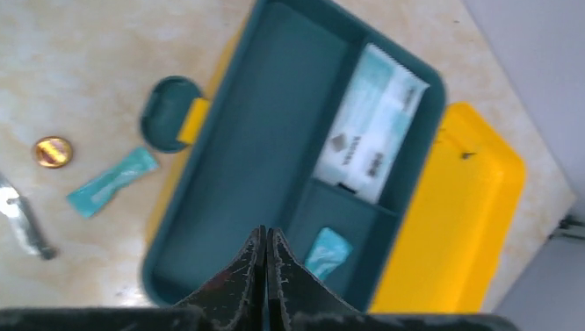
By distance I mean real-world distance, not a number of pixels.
Operator: How far would I have to move to get from the spot at pixel (295, 191) to the spot at pixel (559, 4) in a straight line?
Robot: About 334 millimeters.
Operator: How far would I have to move to get from the spot at pixel (578, 257) to the spot at pixel (194, 3) in a straight line?
Robot: About 586 millimeters.
Operator: How far would I have to move to get from the spot at pixel (105, 169) to the spot at pixel (162, 114) in a straight line?
Robot: About 119 millimeters.
Operator: please estimate depth for the spot at pixel (299, 77)
Robot: About 268 millimeters.
Operator: Which is closer to the camera if you compare the spot at pixel (559, 4) and the spot at pixel (105, 169)?
Robot: The spot at pixel (105, 169).
